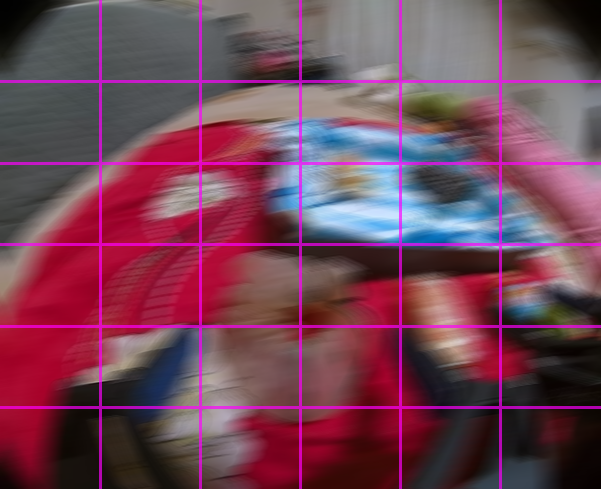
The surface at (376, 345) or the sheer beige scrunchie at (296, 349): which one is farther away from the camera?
The surface at (376, 345).
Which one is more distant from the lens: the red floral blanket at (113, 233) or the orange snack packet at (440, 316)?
The red floral blanket.
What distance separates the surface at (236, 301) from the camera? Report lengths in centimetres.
11.2cm.
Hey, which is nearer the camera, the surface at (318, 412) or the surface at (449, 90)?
The surface at (318, 412).
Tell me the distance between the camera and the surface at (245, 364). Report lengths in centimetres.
10.2cm.
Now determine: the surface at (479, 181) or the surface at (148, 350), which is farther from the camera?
The surface at (479, 181).
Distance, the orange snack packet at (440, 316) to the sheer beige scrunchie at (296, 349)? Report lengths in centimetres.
9.8cm.
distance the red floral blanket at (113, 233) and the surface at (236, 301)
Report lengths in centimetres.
17.6cm.
